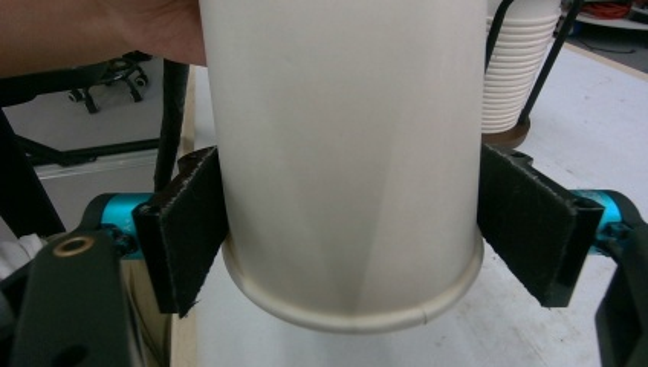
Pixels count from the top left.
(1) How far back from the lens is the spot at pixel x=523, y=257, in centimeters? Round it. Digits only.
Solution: 8
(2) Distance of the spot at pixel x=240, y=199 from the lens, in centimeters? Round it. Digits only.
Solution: 9
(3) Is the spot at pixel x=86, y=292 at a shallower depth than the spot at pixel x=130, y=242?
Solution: yes
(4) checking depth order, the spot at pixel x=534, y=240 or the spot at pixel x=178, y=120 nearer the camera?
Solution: spot at pixel x=534, y=240
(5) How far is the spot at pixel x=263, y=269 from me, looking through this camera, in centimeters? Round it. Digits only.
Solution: 9
